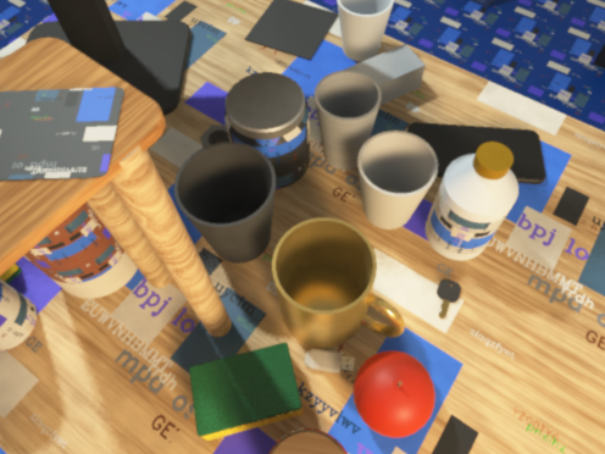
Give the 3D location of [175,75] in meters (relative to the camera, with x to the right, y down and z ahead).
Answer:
(-0.162, -0.194, 0.633)

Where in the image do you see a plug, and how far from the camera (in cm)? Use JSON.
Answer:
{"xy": [328, 361], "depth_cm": 46.2}

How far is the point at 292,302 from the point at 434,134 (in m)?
0.296

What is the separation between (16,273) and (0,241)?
346 millimetres

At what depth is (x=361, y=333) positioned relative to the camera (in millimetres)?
481

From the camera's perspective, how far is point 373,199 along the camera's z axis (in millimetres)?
478

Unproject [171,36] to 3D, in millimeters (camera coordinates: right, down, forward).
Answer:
(-176, -258, 667)

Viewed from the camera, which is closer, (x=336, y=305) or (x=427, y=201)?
(x=336, y=305)

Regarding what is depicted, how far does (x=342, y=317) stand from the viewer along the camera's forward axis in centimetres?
40.5

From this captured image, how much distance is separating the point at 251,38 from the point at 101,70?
1.476 ft

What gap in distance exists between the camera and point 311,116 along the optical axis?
0.607 meters

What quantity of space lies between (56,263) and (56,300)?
94 millimetres

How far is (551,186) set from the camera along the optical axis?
1.806 feet

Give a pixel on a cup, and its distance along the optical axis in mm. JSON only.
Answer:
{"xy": [228, 198], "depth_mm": 522}

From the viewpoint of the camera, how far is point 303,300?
494 mm

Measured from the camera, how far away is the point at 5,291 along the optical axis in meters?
0.447

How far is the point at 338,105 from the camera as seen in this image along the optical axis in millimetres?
543
